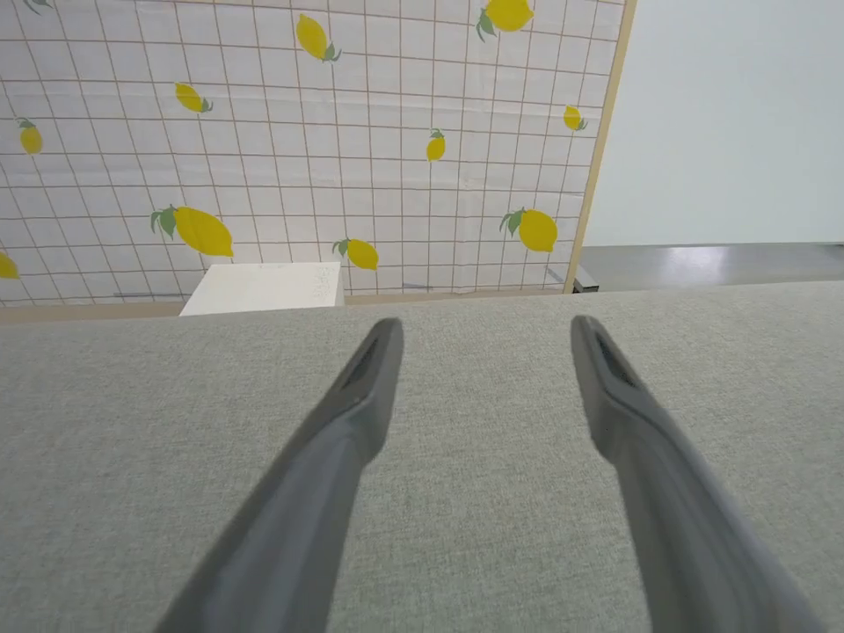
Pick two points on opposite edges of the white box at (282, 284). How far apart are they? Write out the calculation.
True span ≈ 23.4 cm
Endpoints: (194, 290), (339, 281)
Span in pixels = √((339 − 194)² + (290 − 281)²) = 145 px
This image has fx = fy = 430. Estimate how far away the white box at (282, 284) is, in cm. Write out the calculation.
Distance from the camera = focal length × true span ÷ span in pixels = 430 × 23.4 ÷ 145 = 69.4 cm
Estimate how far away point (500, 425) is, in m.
0.215
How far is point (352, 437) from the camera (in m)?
0.079
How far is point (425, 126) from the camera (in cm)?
70.4
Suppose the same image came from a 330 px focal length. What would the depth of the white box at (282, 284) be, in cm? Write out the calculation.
Distance from the camera = focal length × true span ÷ span in pixels = 330 × 23.4 ÷ 145 = 53.3 cm
